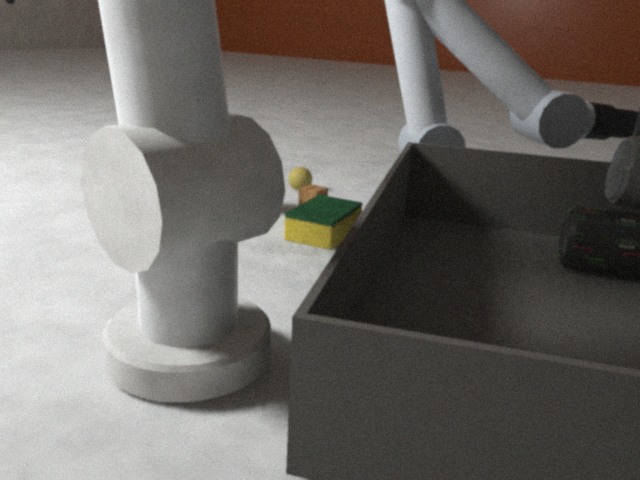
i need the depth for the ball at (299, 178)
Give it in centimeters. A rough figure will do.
103 centimeters
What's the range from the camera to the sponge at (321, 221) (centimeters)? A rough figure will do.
79 centimeters
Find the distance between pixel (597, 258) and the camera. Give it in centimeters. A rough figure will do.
72 centimeters
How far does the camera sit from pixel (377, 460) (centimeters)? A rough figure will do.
38 centimeters
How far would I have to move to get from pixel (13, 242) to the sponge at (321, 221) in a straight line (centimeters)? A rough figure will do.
40 centimeters
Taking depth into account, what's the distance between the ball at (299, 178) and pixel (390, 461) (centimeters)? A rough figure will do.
70 centimeters
